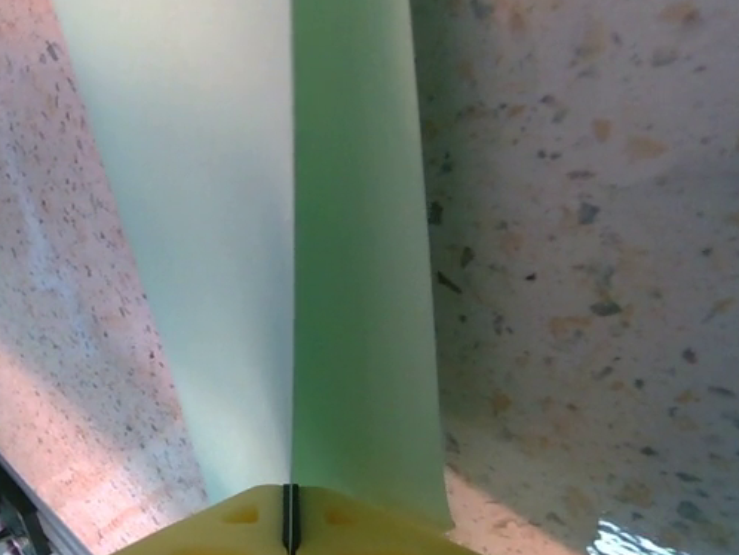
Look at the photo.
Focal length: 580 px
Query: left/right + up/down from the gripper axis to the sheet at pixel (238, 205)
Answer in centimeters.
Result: left by 1.0 centimeters; up by 4.2 centimeters
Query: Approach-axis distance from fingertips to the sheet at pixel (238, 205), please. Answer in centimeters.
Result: around 3.0 centimeters
